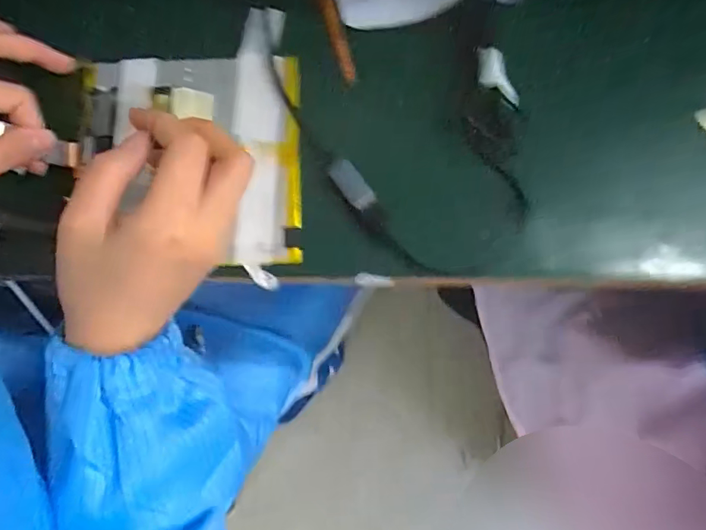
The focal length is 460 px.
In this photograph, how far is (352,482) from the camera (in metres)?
0.999

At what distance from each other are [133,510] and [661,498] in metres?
0.958

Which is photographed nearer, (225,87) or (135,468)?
(135,468)

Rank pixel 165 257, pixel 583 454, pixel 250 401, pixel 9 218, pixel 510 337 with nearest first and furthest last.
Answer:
pixel 165 257 < pixel 9 218 < pixel 250 401 < pixel 510 337 < pixel 583 454

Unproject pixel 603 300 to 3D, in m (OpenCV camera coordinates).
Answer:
(0.260, 0.037, 0.476)

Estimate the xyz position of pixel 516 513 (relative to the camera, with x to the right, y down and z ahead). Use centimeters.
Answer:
(33.1, 50.1, 92.7)

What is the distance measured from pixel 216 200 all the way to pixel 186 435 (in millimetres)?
118

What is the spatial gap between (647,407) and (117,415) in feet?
3.122

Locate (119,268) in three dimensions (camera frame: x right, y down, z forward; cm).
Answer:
(-10.1, 0.1, 19.9)

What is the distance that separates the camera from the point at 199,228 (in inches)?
8.09

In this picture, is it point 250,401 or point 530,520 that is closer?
point 250,401

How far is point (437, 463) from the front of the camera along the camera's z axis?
0.999 metres

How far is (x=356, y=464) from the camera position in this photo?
1.017 meters

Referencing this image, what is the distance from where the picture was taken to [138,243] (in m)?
0.192

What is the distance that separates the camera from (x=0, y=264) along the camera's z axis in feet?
0.848

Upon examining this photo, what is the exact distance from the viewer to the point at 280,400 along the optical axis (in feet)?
1.490

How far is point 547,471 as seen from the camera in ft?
3.046

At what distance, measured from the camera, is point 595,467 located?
2.928 ft

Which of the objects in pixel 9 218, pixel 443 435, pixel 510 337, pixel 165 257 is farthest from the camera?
pixel 443 435

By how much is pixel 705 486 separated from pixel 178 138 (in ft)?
3.333

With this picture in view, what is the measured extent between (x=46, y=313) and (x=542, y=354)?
0.458m

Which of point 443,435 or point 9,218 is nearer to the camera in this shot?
point 9,218

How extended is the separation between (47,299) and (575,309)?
0.473 meters
